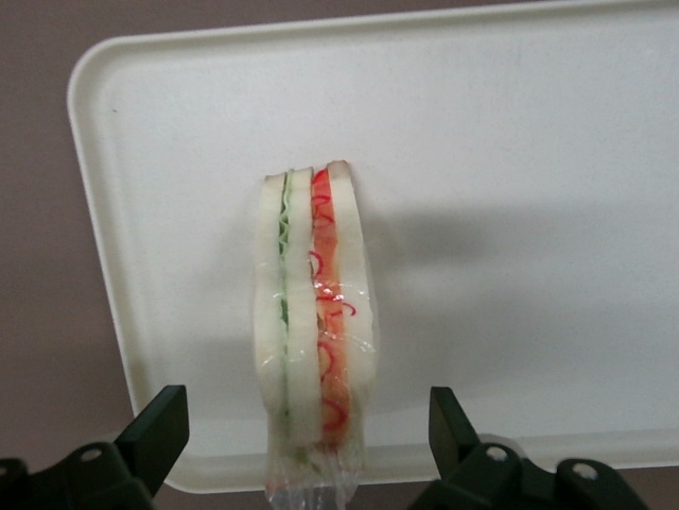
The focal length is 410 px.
Prompt: Is the sandwich at pixel (314, 319) nearer the camera than the cream tray at pixel (510, 192) is?
Response: Yes

Prompt: how far away is the sandwich at pixel (314, 319) from the cream tray at pixel (510, 192)
(in cm)
Response: Roughly 13.8 cm

Prompt: Would you say the spot at pixel (191, 420) is behind the spot at pixel (612, 30), depth-wise, from the camera's view?
Response: Yes

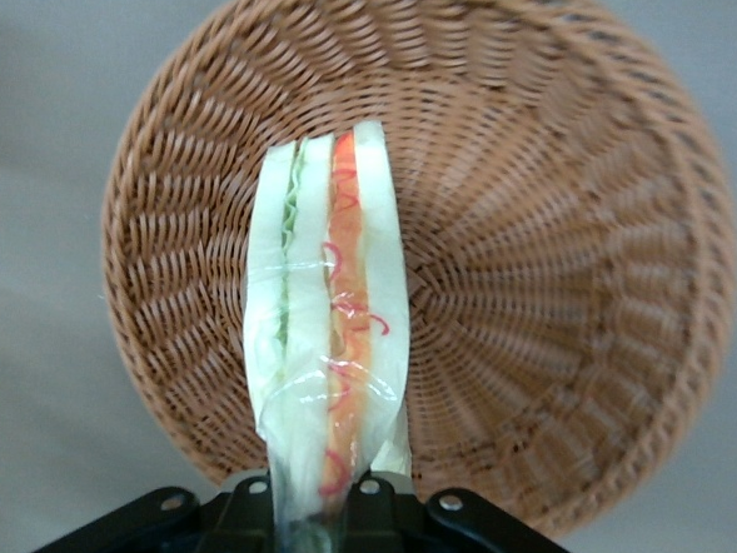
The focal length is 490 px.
Prompt: Is the basket at pixel (549, 237) nearer the camera than the sandwich at pixel (327, 312) is?
Response: No

Prompt: how far away is the sandwich at pixel (327, 312) from the basket at pixel (549, 237)
(in cm)
Response: Roughly 15.2 cm

Prompt: Would you say the spot at pixel (31, 294) is behind the spot at pixel (289, 183), depth-wise, from the camera's view?
Response: Yes

